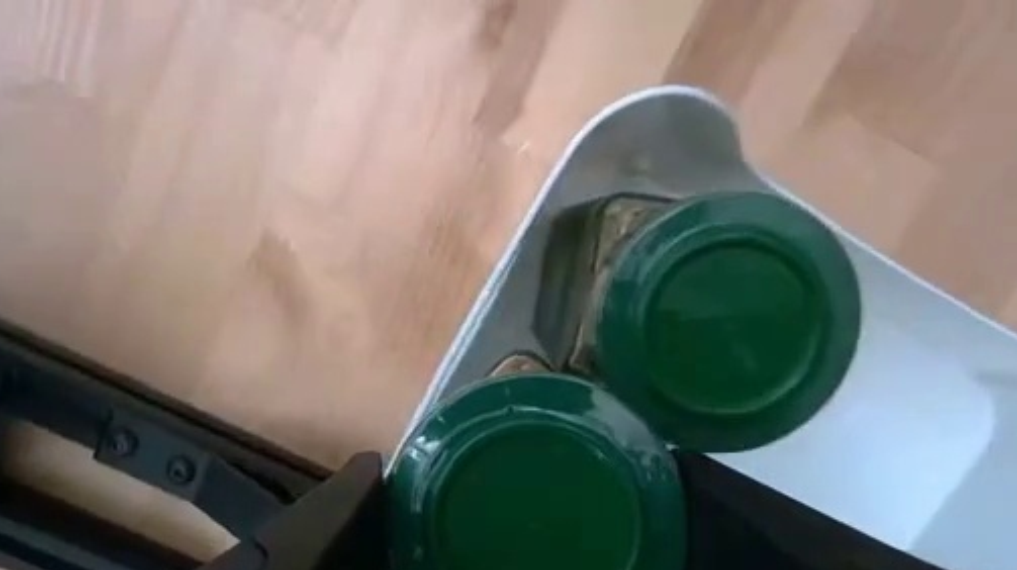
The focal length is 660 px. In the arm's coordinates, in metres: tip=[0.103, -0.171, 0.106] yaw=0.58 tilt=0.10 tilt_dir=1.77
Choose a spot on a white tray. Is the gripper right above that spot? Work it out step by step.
White tray: at (941, 437)
Where the gripper would land: (518, 485)
Error right in the picture ≈ 0.166 m
Error up in the picture ≈ -0.036 m (measured in the arm's xy plane; from this camera angle, the point appears above the landing spot)
Picture right, in the arm's axes = (cos(yaw), sin(yaw)) = (cos(0.58), sin(0.58)) = (0.836, 0.548)
Picture up, in the arm's axes = (-sin(yaw), cos(yaw)) = (-0.548, 0.836)
Move = error right × picture right + error up × picture up = 0.166 × (0.836, 0.548) + (-0.036) × (-0.548, 0.836) = (0.159, 0.061) m
Goal = tip + move = (0.103, -0.171) + (0.159, 0.061) = (0.262, -0.110) m
Length of the move = √(0.159² + 0.061²) = 0.170 m
Lined up (within 0.02 m)? 0.170 ≥ 0.02, so no
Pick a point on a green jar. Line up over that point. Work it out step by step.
Green jar: at (538, 522)
Where the gripper would land: (518, 485)
Error right in the picture ≈ 0.001 m
Error up in the picture ≈ 0.003 m
Picture right, in the arm's axes = (cos(yaw), sin(yaw)) = (cos(0.58), sin(0.58)) = (0.836, 0.548)
Picture up, in the arm's axes = (-sin(yaw), cos(yaw)) = (-0.548, 0.836)
Move = error right × picture right + error up × picture up = 0.001 × (0.836, 0.548) + 0.003 × (-0.548, 0.836) = (-0.001, 0.003) m
Goal = tip + move = (0.103, -0.171) + (-0.001, 0.003) = (0.102, -0.168) m
Length of the move = √((-0.001)² + 0.003²) = 0.003 m
Lined up to begin with (within 0.02 m)? 0.003 < 0.02, so yes
